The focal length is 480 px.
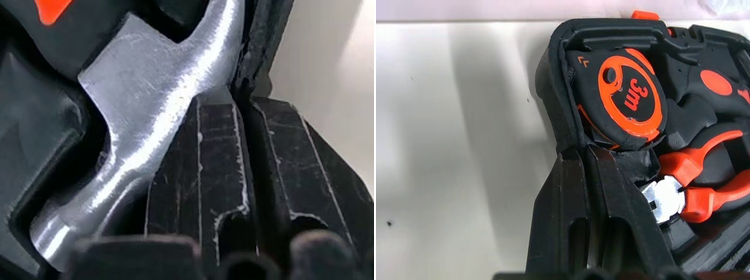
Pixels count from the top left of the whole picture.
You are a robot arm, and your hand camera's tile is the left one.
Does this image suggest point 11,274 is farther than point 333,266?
Yes

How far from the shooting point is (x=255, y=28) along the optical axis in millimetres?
106

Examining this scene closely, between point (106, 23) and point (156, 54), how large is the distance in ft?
0.051

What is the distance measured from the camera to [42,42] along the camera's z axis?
121mm

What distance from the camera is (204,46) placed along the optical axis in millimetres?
106

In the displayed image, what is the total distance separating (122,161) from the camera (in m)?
0.114

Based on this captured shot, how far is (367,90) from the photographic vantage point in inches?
4.76

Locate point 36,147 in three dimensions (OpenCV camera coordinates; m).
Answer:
(-0.038, 0.002, 0.123)

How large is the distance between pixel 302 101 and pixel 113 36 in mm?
52

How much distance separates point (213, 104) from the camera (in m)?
0.099

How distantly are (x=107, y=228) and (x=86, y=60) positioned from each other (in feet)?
0.137

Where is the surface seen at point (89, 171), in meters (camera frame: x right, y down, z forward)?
(-0.025, 0.008, 0.126)

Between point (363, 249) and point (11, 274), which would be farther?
point (11, 274)

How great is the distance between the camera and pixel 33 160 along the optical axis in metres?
0.123

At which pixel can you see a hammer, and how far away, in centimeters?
(164, 73), 11.0 centimeters

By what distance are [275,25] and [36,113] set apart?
63 millimetres

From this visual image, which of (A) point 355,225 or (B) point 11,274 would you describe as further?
(B) point 11,274

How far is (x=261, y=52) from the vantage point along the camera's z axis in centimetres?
10.6
